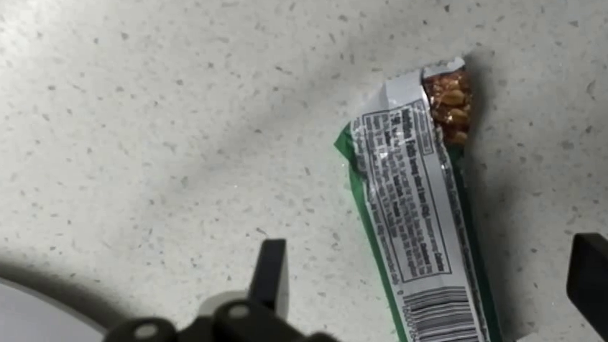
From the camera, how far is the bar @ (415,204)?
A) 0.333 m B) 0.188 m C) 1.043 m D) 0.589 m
B
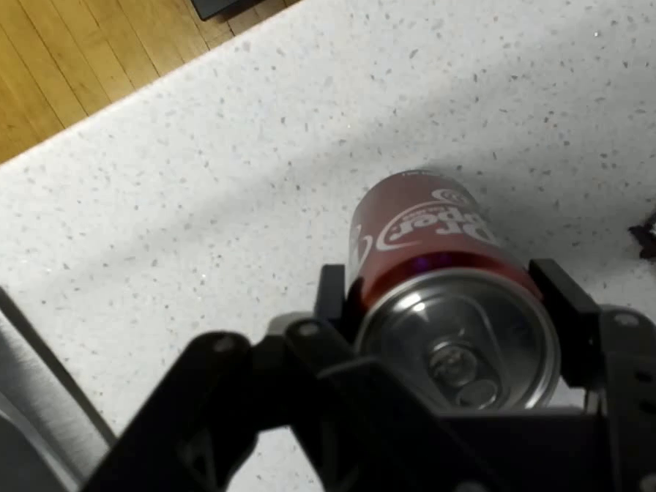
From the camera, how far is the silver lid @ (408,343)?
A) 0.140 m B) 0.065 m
A
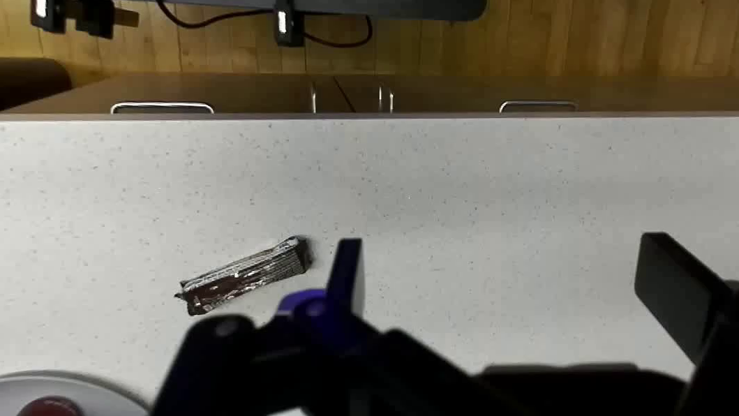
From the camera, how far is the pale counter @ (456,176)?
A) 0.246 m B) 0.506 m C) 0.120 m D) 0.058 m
B
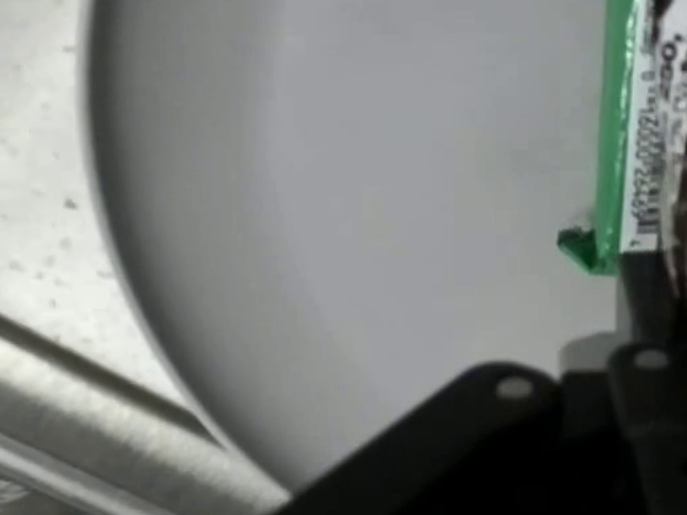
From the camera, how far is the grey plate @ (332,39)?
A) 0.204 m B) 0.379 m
A
